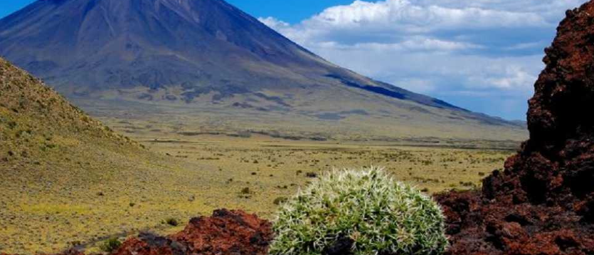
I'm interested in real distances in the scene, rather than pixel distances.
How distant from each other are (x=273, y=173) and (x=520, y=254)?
32834mm

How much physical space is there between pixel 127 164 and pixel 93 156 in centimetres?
178

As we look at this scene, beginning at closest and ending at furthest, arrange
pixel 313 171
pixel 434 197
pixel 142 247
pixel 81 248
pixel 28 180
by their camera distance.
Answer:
1. pixel 142 247
2. pixel 434 197
3. pixel 81 248
4. pixel 28 180
5. pixel 313 171

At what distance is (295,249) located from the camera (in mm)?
6940

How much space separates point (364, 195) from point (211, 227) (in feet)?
13.0

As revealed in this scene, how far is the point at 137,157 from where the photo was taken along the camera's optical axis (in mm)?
35998

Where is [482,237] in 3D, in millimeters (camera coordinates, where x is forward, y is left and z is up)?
(7972, -2225, -1328)

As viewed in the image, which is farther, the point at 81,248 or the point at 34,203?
the point at 34,203

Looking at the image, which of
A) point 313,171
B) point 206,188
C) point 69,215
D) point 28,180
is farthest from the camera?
point 313,171

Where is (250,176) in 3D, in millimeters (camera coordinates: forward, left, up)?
(36876, 2592, -2767)

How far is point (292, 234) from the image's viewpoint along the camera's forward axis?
699 cm

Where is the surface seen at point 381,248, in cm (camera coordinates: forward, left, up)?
(668, -85, -122)

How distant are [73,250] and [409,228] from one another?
5476 mm

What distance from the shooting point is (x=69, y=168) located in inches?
1098

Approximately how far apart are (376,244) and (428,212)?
2.82 feet

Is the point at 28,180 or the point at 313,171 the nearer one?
the point at 28,180

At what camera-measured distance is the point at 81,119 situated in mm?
37463

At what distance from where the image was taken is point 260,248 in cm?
933

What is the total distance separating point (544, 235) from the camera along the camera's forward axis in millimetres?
7118

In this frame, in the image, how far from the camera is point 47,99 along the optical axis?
36883 millimetres

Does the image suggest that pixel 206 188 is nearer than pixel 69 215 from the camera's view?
No

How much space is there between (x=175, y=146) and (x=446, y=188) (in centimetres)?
4897

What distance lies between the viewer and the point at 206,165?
43.4 meters
